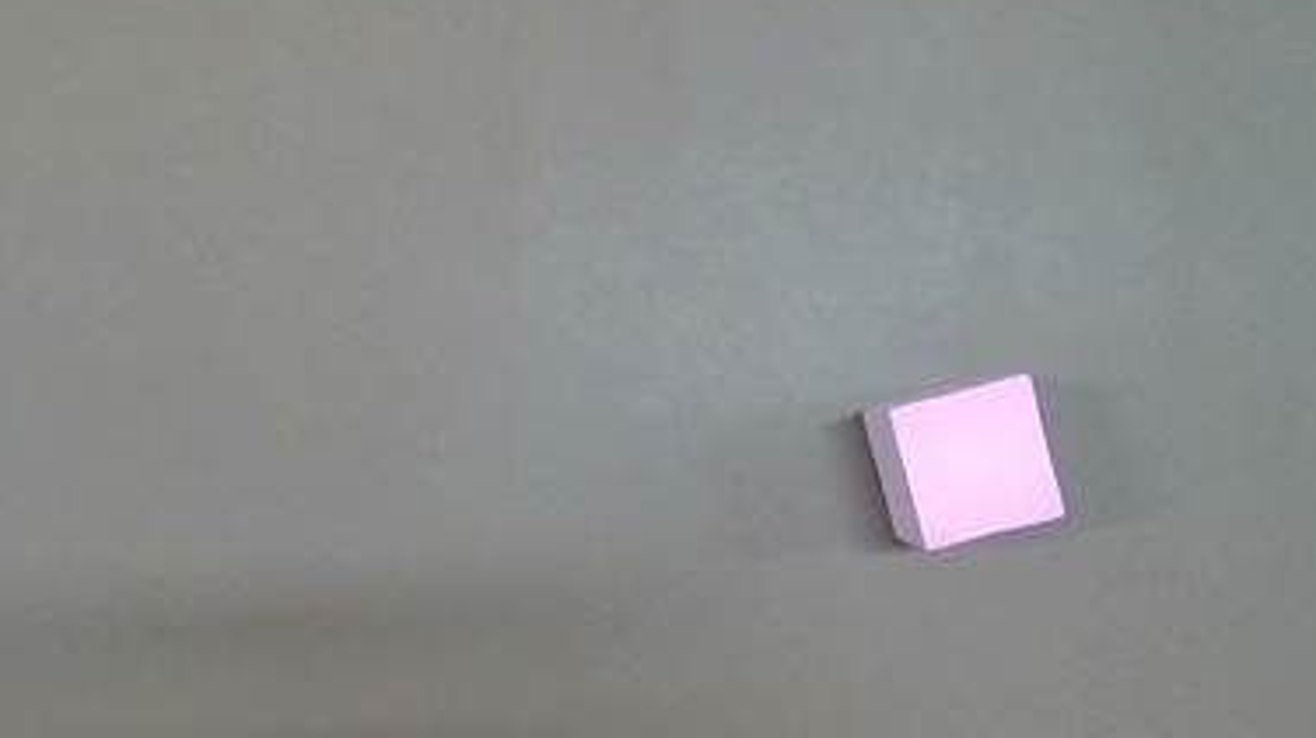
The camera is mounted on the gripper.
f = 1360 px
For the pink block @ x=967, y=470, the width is 6.7 centimeters.
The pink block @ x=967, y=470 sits 57.5 centimeters from the camera.
